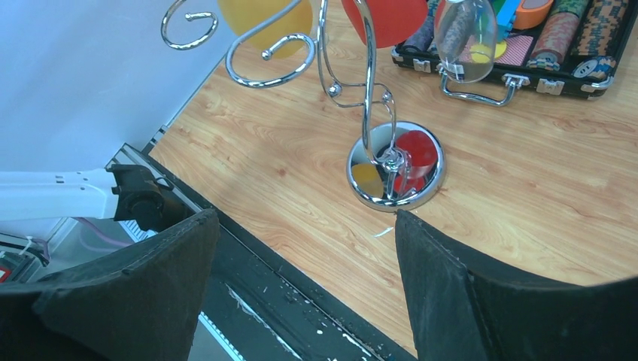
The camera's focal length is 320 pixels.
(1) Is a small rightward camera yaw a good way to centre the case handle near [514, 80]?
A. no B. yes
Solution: B
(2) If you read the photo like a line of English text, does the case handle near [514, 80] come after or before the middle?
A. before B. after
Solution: B
